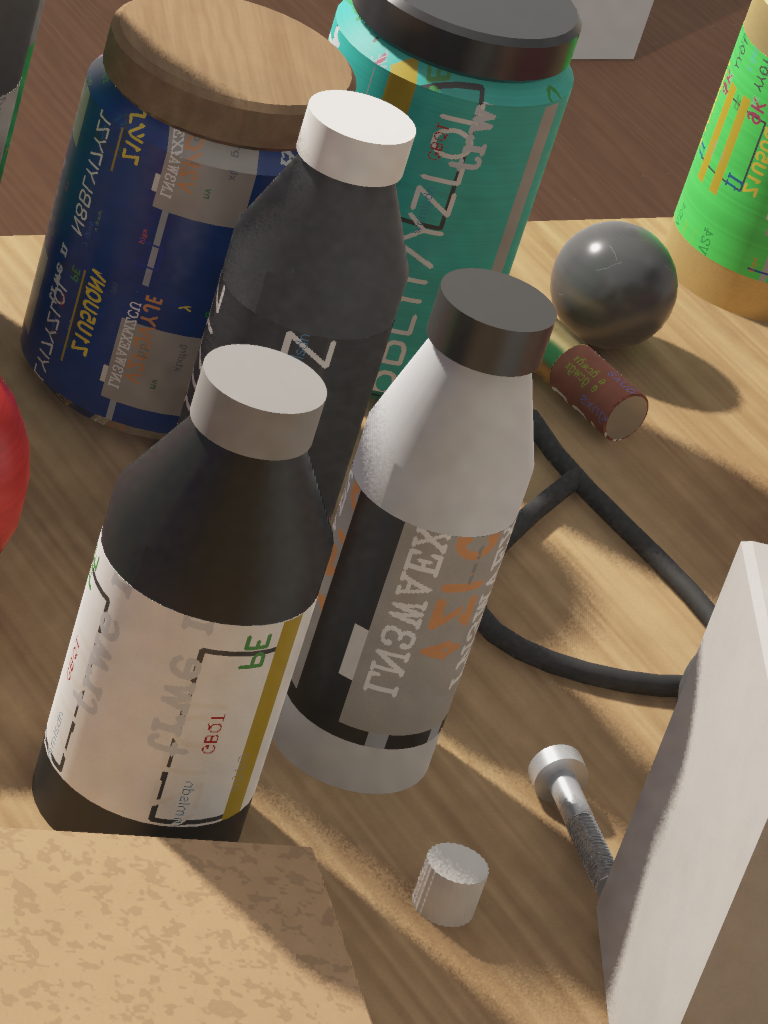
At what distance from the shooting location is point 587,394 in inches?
42.63

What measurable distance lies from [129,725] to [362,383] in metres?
0.16

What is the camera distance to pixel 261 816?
0.87 metres

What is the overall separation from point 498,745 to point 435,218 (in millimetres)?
185

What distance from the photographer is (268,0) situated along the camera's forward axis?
365.5cm

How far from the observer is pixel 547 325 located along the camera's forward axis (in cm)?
83.1

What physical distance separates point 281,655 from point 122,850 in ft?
0.20

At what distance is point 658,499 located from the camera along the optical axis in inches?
41.84

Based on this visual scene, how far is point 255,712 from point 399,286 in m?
0.16

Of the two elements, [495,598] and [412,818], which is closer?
[412,818]

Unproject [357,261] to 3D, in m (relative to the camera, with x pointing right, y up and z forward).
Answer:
(-0.007, 0.067, 0.911)

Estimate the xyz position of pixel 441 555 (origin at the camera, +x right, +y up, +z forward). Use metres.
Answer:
(0.014, -0.011, 0.848)

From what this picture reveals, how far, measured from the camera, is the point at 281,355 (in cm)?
80.4

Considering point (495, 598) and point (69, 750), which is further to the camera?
point (495, 598)

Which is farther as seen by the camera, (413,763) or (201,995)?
(413,763)

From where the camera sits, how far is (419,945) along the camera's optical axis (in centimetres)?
84.0

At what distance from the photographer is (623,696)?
962 millimetres
